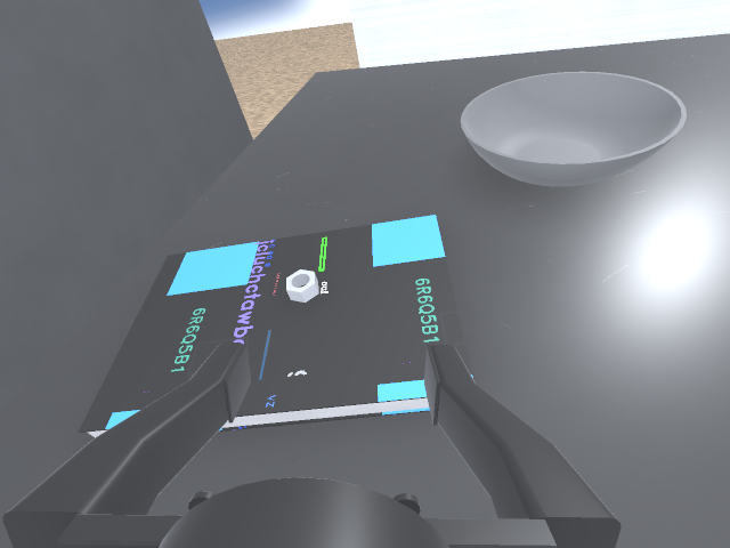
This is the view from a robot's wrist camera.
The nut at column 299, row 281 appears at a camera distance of 27.6 cm.
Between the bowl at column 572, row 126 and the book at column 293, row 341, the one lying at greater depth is the bowl.
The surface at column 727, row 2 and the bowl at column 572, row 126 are 52.5 cm apart.
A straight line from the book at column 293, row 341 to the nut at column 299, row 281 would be 4.7 cm long.
